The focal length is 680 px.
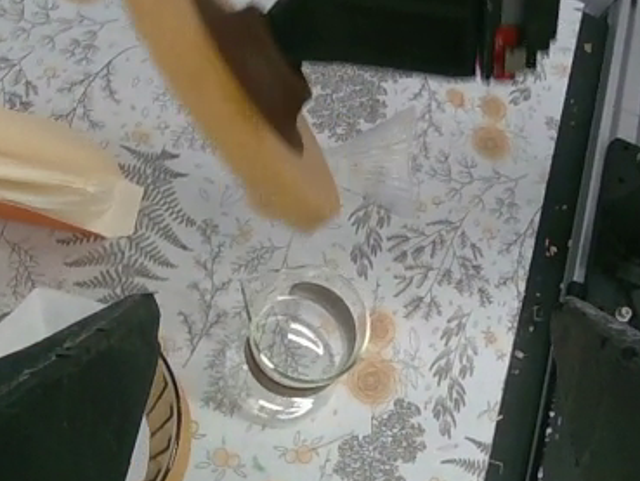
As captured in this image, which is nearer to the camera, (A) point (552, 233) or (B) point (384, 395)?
(B) point (384, 395)

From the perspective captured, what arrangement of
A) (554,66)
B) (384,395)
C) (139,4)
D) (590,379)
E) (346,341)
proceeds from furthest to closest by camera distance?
(554,66) > (384,395) > (346,341) > (139,4) > (590,379)

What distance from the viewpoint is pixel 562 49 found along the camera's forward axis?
710 millimetres

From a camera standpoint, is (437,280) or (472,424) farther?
(437,280)

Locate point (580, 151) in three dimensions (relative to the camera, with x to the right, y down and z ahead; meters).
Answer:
(0.263, -0.089, 0.667)

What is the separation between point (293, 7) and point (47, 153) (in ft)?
0.962

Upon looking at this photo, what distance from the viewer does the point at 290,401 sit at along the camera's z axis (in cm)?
51.8

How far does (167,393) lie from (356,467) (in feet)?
0.782

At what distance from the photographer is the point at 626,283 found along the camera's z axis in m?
0.599

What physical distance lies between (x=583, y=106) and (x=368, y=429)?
1.345 ft

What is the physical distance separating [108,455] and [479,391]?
46.5cm

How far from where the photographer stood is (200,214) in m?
0.561

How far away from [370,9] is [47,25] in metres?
0.464

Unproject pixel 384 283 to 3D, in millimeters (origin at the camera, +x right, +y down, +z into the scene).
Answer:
(54, 36, 568)

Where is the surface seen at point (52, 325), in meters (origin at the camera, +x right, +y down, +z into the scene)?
(-0.119, 0.038, 0.309)

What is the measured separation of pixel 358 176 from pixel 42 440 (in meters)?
0.516

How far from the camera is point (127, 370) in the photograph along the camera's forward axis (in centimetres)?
13.3

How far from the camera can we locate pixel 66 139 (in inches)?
18.75

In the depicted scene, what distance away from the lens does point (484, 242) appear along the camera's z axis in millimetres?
602

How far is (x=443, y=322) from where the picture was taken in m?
0.565

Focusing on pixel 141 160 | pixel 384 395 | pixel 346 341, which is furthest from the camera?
pixel 141 160

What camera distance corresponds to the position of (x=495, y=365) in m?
0.559

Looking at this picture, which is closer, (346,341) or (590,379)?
(590,379)
